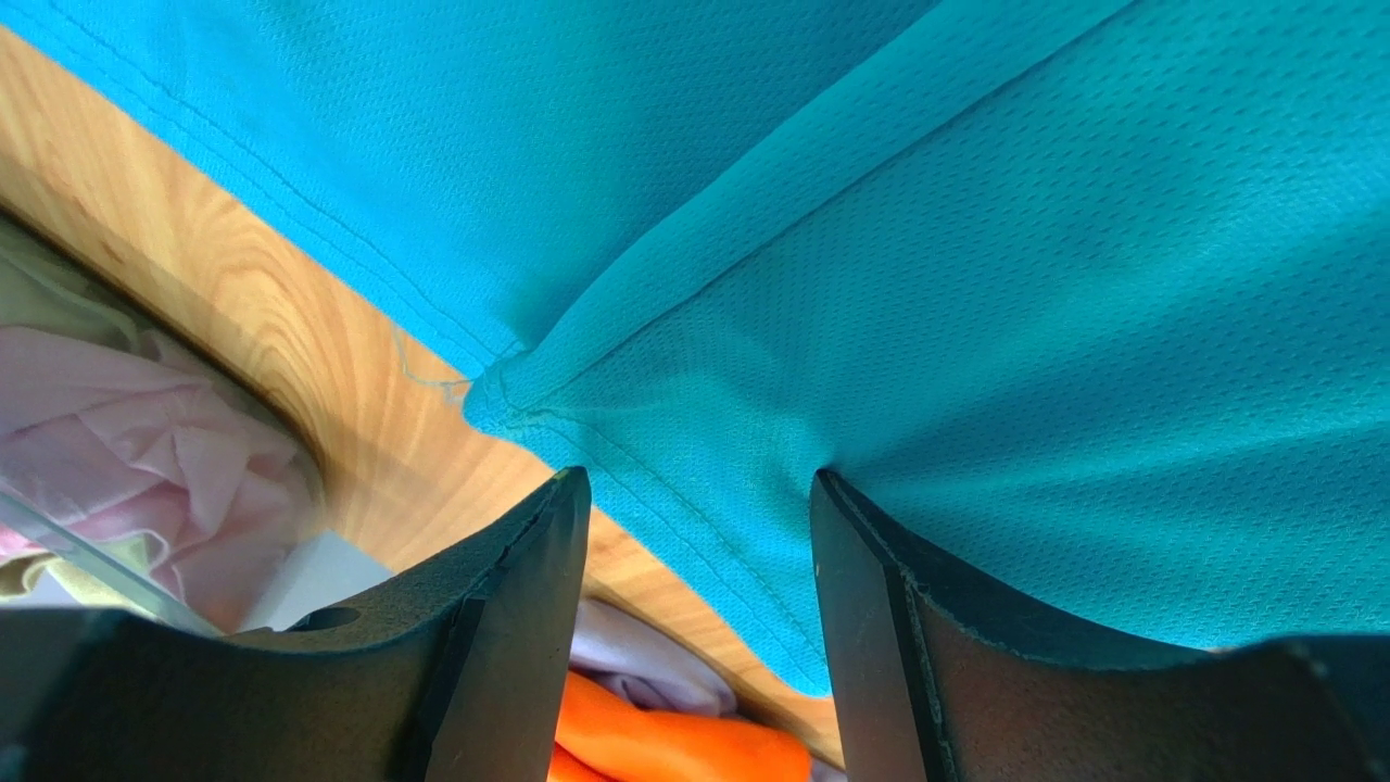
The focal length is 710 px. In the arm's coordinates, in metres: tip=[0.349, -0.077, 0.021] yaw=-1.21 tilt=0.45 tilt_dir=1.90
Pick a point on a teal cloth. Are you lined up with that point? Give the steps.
Teal cloth: pixel (678, 291)
Spot straight below the gripper: (720, 454)
Error right in the picture ≈ -0.009 m
Error up in the picture ≈ 0.043 m
Picture right, in the arm's axes = (cos(yaw), sin(yaw)) = (cos(-1.21), sin(-1.21)) = (0.353, -0.936)
Picture up, in the arm's axes = (-sin(yaw), cos(yaw)) = (0.936, 0.353)
Move = error right · picture right + error up · picture up = -0.009 · (0.353, -0.936) + 0.043 · (0.936, 0.353) = (0.037, 0.024) m
Goal = tip + move = (0.349, -0.077) + (0.037, 0.024) = (0.386, -0.053) m
Length of the move = √(0.037² + 0.024²) = 0.044 m
Lined up (within 0.02 m)? 0.044 ≥ 0.02, so no
